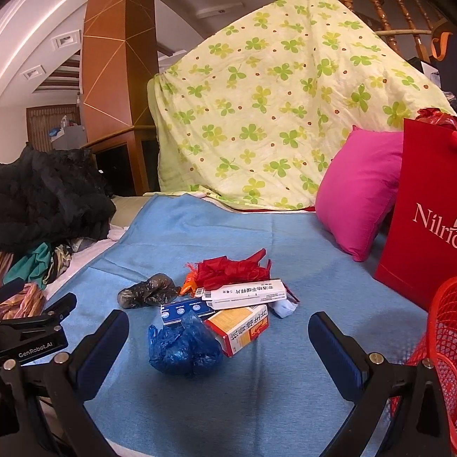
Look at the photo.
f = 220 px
(1) Order the blue plastic wad at pixel (184, 346) and the crumpled grey bag at pixel (148, 291) by distance to the camera: which is closest?
(A) the crumpled grey bag
(B) the blue plastic wad
Solution: B
(2) Camera distance of the orange box at pixel (242, 329)?
(A) 27.4 cm
(B) 42.3 cm
Solution: A
(3) Please report the distance between the lens and the pink pillow at pixel (354, 190).
(A) 44.1 cm
(B) 72.3 cm
(C) 26.9 cm
Solution: A
(4) Please work out how wide the white box at pixel (245, 294) is.
(A) 2.1 cm
(B) 1.3 cm
(C) 3.3 cm
(D) 0.8 cm
Solution: C
(5) How big is the white box at pixel (245, 294) along its longest side?
(A) 36.4 cm
(B) 11.5 cm
(C) 20.4 cm
Solution: B
